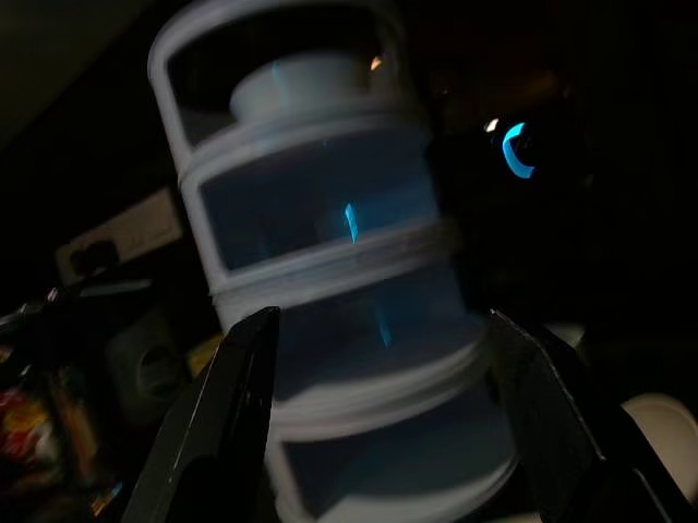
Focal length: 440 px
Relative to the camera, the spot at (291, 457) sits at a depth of 38.0cm.
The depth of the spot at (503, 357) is 10.0cm.
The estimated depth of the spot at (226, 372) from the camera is 7.9cm.
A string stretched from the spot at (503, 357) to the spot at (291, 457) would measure 32.8cm.
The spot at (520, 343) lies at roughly 9.1cm from the camera.
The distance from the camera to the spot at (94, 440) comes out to 52.4cm.
